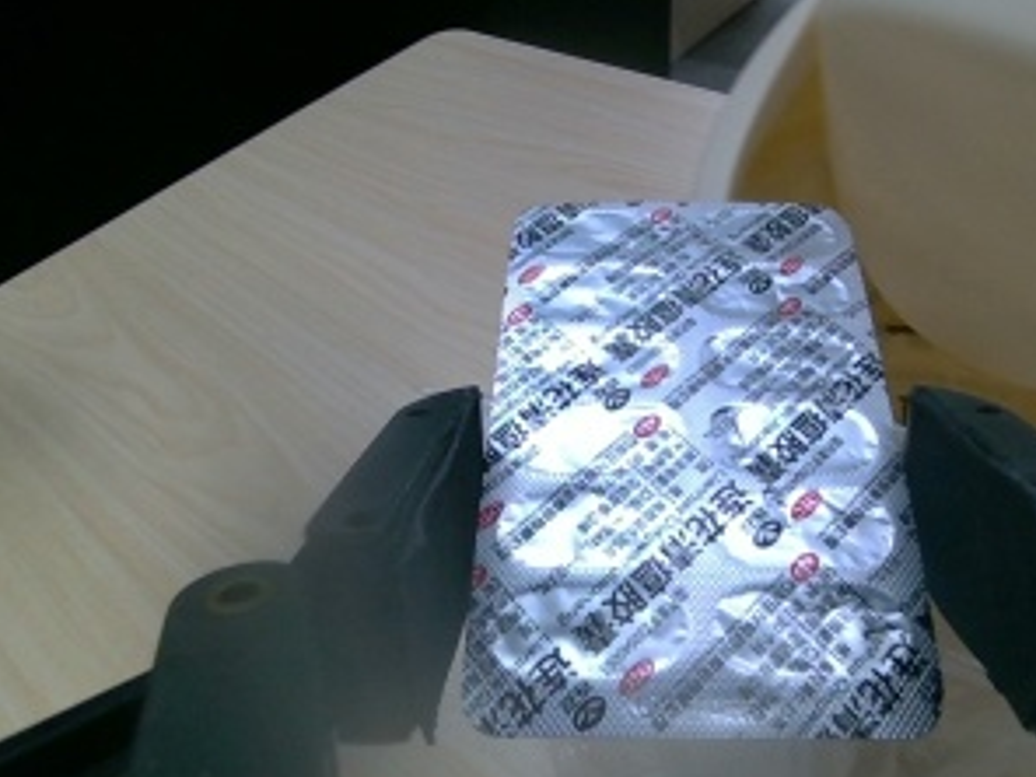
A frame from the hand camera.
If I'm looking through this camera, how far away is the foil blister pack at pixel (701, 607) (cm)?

8.4 cm.

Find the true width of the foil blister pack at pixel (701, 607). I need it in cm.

5.1 cm.

